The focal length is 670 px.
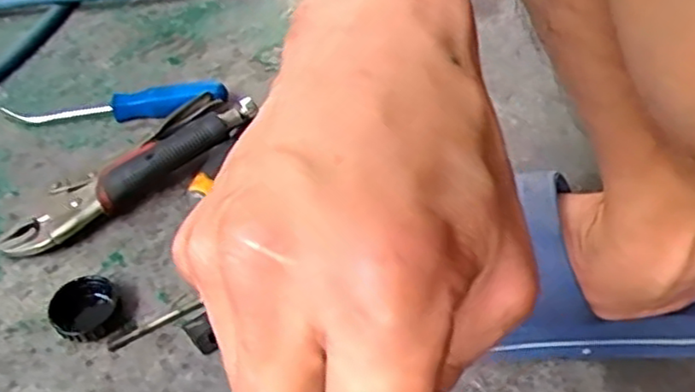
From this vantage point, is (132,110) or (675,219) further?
(132,110)

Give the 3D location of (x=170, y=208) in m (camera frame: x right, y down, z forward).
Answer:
(-0.139, 0.010, 0.523)

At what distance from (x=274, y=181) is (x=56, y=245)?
392mm

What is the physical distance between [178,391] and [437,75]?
12.59 inches

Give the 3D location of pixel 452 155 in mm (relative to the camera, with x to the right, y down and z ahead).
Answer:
(23, -9, 149)

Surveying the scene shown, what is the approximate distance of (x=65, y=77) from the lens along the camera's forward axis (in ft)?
2.09

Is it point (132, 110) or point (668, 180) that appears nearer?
point (668, 180)

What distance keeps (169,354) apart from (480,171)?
0.34 meters

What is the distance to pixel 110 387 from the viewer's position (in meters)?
0.42

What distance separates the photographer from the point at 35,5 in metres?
0.69

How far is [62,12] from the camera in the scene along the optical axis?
0.70 m

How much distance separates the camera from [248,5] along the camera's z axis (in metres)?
0.74

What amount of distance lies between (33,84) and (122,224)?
0.22 m

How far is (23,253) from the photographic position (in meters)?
0.48

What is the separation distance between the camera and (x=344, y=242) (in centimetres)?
13.1

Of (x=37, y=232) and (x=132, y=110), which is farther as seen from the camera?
(x=132, y=110)

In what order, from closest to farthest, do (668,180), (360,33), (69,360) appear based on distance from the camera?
1. (360,33)
2. (668,180)
3. (69,360)

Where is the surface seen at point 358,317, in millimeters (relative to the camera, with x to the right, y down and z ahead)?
(2, 23, 128)

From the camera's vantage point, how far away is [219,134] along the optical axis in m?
0.54

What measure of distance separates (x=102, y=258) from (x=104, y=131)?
142 millimetres

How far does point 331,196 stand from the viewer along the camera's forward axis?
140 millimetres

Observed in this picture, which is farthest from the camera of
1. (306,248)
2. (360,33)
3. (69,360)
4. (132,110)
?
(132,110)
